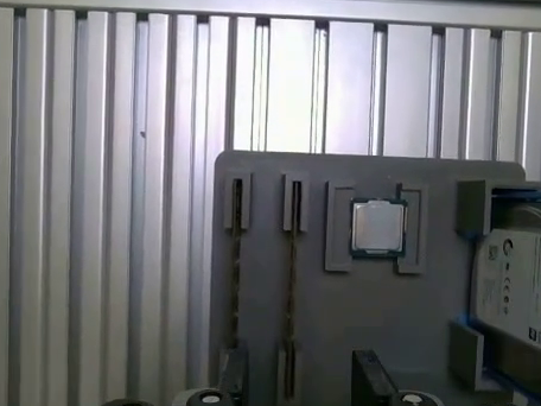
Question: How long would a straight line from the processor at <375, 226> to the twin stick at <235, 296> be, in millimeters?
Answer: 100 mm

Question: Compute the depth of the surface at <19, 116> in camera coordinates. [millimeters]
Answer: 308 mm

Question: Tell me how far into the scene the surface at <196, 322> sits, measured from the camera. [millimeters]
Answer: 312 mm

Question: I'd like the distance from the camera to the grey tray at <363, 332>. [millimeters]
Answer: 308 mm

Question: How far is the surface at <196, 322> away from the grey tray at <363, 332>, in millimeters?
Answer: 112 mm

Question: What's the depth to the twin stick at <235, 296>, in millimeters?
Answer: 303 mm

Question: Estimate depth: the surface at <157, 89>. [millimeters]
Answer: 310 mm

